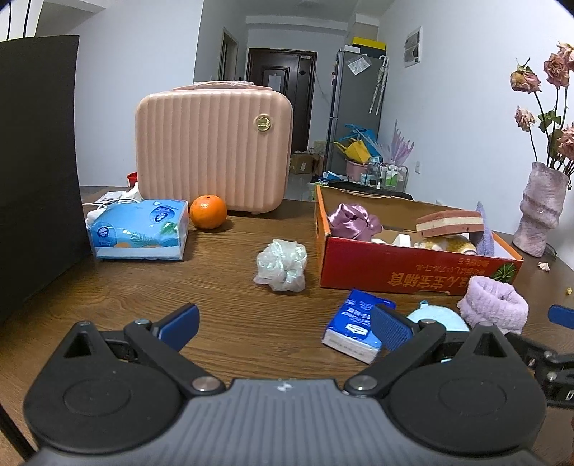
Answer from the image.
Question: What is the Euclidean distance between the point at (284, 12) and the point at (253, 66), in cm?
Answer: approximately 115.8 centimeters

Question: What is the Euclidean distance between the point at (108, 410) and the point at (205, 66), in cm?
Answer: approximately 313.8 centimeters

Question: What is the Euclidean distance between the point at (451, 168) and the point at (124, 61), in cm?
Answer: approximately 319.8 centimeters

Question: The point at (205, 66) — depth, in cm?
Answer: approximately 237.4 centimeters

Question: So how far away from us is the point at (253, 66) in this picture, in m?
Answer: approximately 3.936 meters

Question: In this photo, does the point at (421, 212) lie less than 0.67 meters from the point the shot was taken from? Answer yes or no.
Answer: yes

